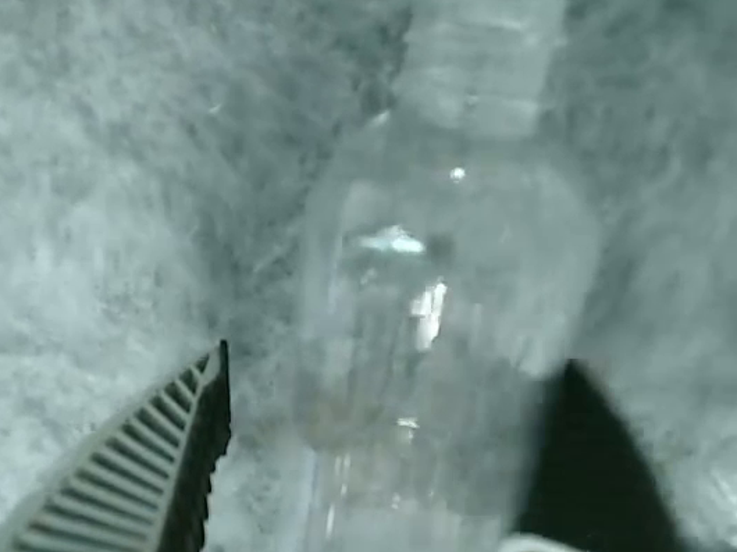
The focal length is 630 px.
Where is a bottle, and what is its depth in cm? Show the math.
Location: (451, 256)
Opposite edges: (299, 298), (574, 323)
Apparent size = √((574 − 299)² + (323 − 298)²) = 276 px
Real size ≈ 5.7 cm
Distance = focal length × real size / apparent size = 630 × 5.7 / 276 = 13.0 cm
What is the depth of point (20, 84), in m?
0.104
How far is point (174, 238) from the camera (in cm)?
11.8
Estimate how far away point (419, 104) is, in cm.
10.8
